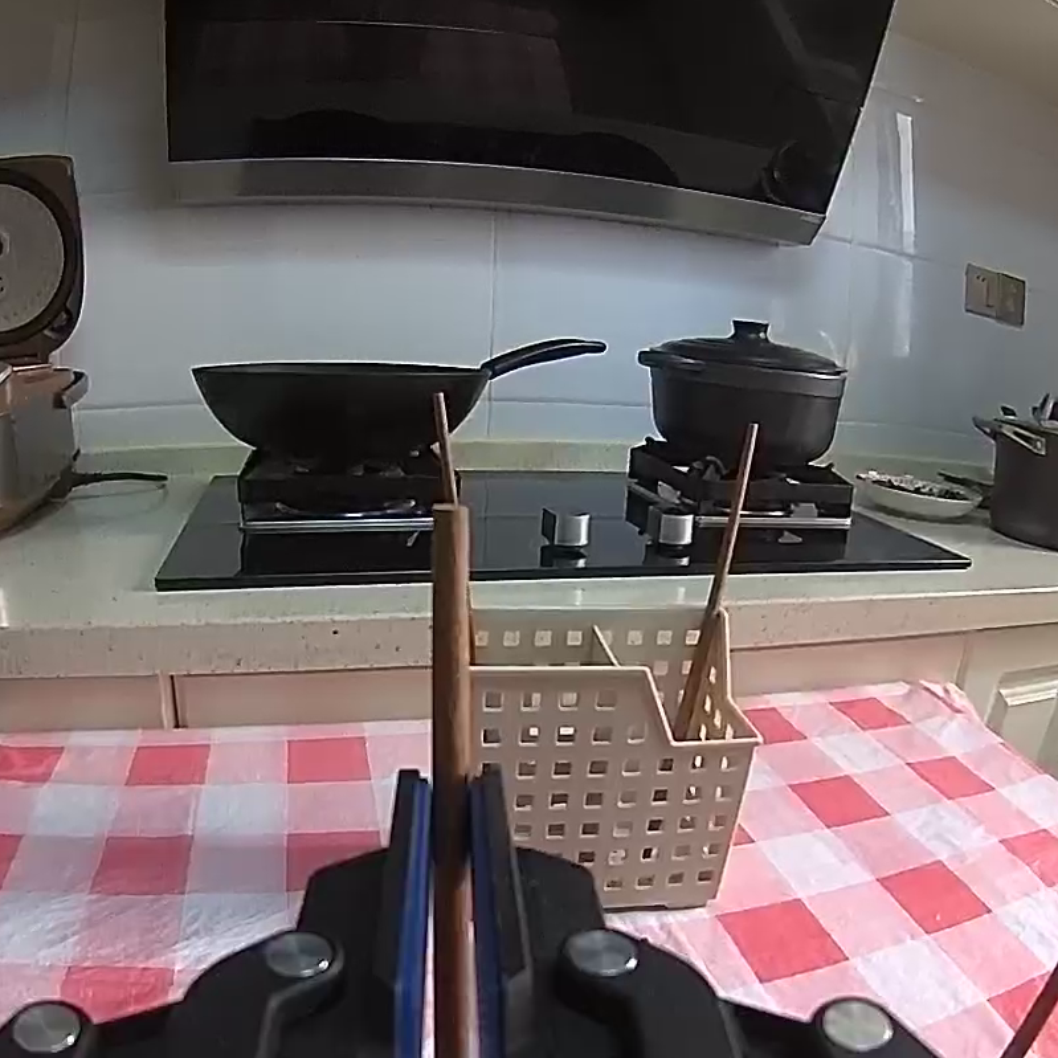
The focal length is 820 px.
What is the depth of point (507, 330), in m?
1.117
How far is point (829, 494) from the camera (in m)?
0.858
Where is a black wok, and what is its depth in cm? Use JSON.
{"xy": [333, 415], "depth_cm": 73.4}
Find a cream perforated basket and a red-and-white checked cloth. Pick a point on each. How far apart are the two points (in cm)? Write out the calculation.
Cream perforated basket: at (575, 695), depth ≈ 36.5 cm
Red-and-white checked cloth: at (906, 862), depth ≈ 43.8 cm
Offset across the image ≈ 26.1 cm
Depth offset = 43.8 − 36.5 = 7.3 cm
Straight-line distance = √(offset across the image² + depth offset²) = √(26.1² + 7.3²) = 27.1 cm
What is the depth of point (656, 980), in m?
0.073
